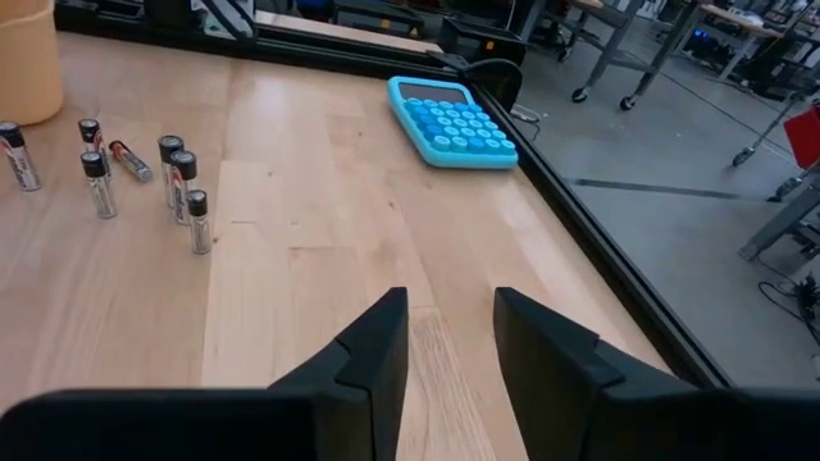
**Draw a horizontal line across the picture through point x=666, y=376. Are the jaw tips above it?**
yes

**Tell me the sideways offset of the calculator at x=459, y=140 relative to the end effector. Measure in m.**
0.035 meters to the right

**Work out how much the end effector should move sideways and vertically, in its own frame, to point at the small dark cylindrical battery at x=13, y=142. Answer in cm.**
24.0 centimeters to the left; 2.1 centimeters up

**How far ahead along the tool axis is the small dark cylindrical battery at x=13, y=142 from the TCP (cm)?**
14.4 centimeters

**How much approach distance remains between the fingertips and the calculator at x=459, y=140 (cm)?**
31.4 centimeters

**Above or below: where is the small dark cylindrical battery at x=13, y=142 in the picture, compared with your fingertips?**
above

